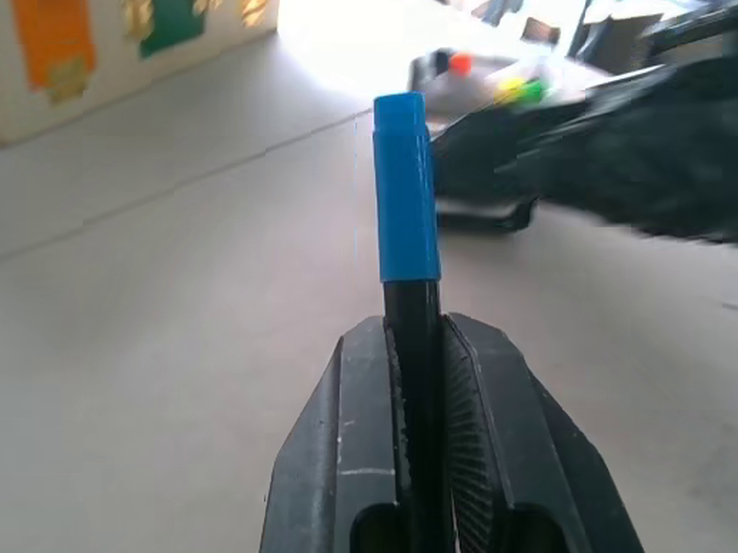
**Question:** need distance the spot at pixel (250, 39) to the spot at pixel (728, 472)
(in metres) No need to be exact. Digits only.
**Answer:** 0.43

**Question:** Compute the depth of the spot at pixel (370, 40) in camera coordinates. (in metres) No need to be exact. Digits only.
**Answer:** 0.51

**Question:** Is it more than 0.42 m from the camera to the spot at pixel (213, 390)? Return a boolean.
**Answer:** false

